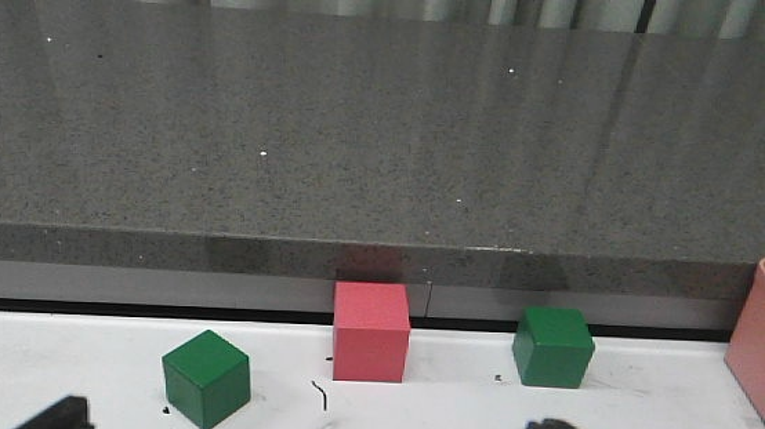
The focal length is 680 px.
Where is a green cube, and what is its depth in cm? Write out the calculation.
Pixel: (205, 371)
Endpoints: (172, 403), (243, 353)
Span in pixels = √((243 − 172)² + (403 − 353)²) = 87 px
Physical span ≈ 7.0 cm
Depth = focal length × physical span / span in pixels = 680 × 7.0 / 87 = 54.7 cm
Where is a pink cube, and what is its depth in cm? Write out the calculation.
Pixel: (370, 330)
Endpoints: (369, 379), (373, 283)
Span in pixels = √((373 − 369)² + (379 − 283)²) = 96 px
Physical span ≈ 8.1 cm
Depth = focal length × physical span / span in pixels = 680 × 8.1 / 96 = 57.4 cm
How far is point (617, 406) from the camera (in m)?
0.563
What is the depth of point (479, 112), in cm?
78.7
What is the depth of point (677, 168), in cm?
69.9
